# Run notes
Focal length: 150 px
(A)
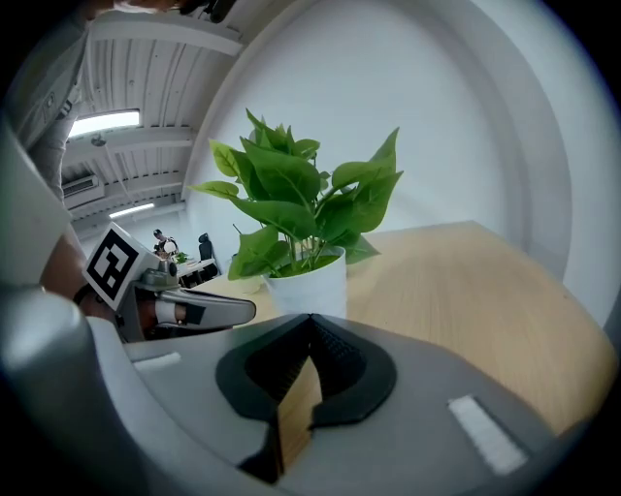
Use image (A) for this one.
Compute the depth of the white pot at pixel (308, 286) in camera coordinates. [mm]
Approx. 143 mm.
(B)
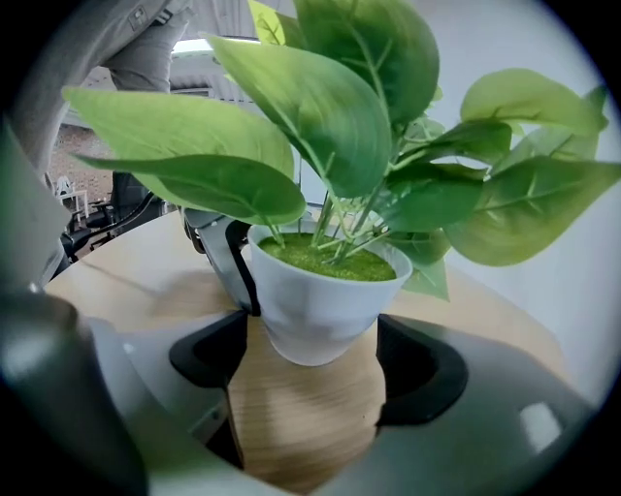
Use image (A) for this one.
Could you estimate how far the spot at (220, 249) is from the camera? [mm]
Approx. 2289 mm.
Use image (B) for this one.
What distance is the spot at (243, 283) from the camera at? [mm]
Approx. 108 mm.
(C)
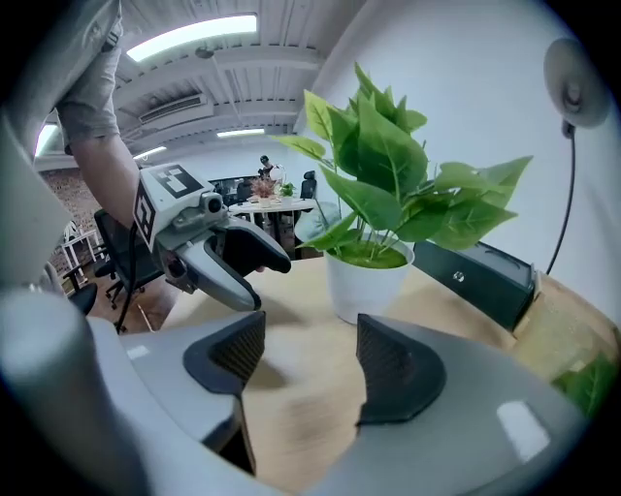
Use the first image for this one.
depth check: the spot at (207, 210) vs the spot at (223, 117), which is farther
The spot at (207, 210).
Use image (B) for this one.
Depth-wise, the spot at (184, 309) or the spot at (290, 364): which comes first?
The spot at (290, 364).
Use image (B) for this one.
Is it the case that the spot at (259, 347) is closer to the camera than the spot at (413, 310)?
Yes.
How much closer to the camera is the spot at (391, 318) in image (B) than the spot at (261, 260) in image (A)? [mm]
75 mm.
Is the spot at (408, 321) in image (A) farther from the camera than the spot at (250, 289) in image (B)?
Yes.
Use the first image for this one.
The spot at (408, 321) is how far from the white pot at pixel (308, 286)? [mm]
Approx. 129 mm.
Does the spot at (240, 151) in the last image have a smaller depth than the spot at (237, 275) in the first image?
No.
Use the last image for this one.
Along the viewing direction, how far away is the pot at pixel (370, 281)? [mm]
Approx. 130 mm.
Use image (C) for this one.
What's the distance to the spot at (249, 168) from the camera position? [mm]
Approx. 3798 mm.
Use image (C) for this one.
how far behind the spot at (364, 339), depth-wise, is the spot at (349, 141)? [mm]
Approx. 41 mm.
